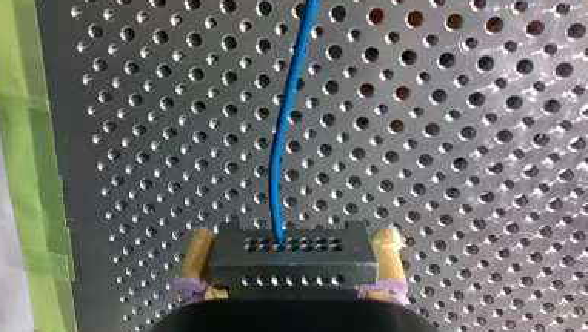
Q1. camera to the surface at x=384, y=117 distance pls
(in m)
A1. 0.272 m

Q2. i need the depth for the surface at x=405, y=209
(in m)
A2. 0.297 m

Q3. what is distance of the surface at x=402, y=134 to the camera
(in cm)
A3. 27.5 cm

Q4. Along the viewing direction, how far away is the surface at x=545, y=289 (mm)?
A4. 309 mm

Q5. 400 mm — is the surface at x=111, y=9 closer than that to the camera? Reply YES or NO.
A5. YES

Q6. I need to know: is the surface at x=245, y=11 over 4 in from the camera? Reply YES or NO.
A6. YES

